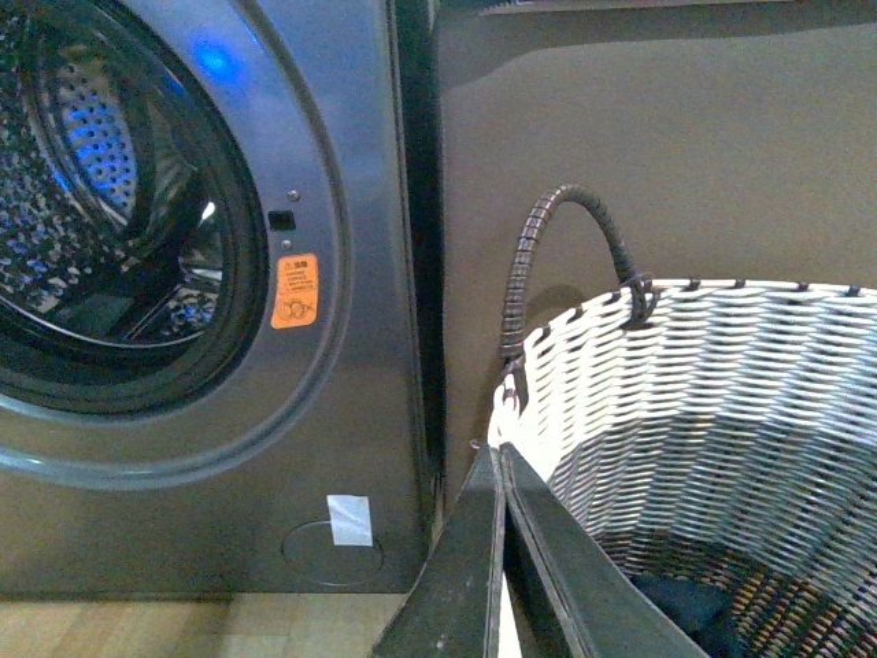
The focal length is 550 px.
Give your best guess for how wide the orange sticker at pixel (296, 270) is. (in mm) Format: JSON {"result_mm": 31}
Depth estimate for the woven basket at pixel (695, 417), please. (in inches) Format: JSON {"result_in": 17.0}
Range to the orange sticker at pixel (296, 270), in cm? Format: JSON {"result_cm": 41.1}
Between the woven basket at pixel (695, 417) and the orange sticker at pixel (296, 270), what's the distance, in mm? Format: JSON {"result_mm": 332}
